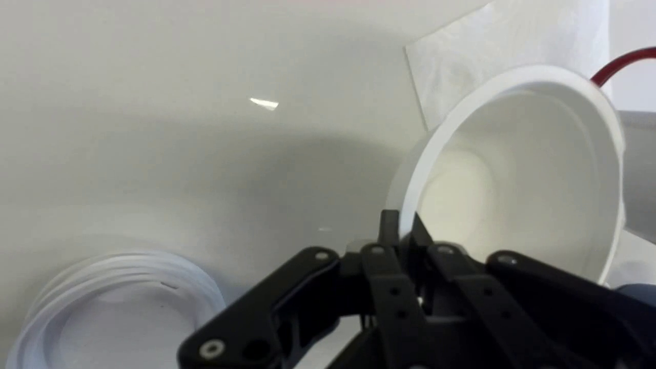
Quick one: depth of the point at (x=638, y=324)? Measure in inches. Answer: 3.6
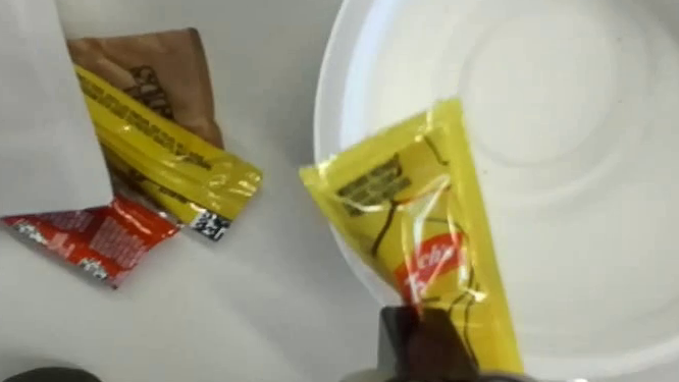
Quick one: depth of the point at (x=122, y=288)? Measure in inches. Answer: 10.1
